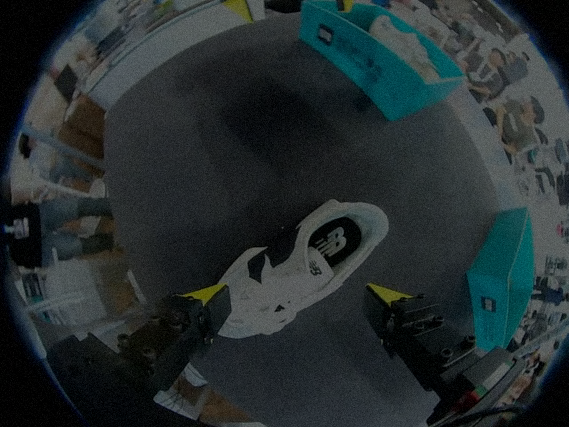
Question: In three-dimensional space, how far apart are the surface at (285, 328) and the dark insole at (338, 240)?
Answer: roughly 0.178 meters

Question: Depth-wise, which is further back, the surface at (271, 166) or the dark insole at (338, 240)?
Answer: the surface at (271, 166)

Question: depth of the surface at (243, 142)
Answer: roughly 0.308 meters

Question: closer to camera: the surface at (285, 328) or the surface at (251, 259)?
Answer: the surface at (251, 259)

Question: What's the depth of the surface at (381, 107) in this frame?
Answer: roughly 0.324 meters

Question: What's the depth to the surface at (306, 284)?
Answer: roughly 0.193 meters

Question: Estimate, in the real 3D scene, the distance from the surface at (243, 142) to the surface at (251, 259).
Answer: roughly 0.207 meters

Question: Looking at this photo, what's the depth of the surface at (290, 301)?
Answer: roughly 0.197 meters

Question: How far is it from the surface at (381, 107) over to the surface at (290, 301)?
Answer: roughly 0.405 meters

